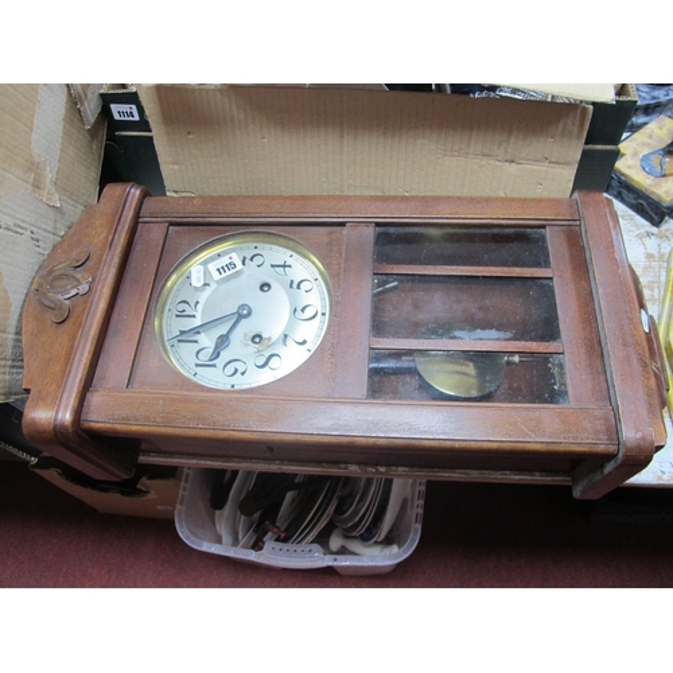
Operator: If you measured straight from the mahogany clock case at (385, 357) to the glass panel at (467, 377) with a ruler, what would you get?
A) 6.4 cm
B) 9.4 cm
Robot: B
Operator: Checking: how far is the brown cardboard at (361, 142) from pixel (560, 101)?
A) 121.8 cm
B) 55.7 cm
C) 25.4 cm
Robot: C
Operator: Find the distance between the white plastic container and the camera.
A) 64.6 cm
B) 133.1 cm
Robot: B
